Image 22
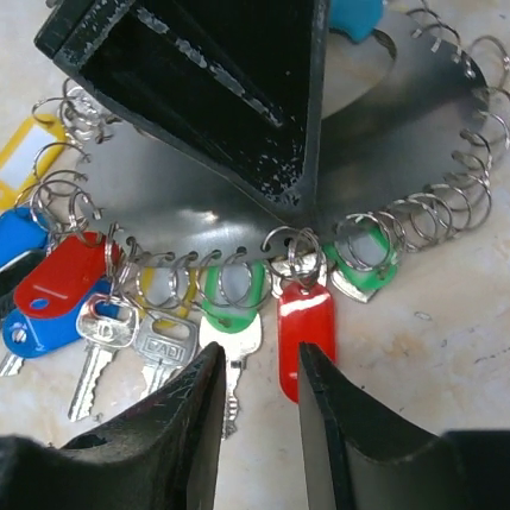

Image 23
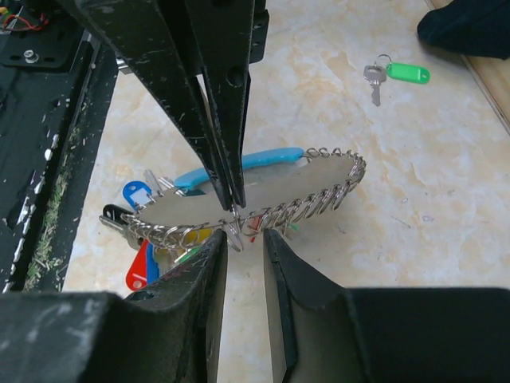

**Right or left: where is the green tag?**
Right

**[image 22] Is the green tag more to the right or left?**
Right

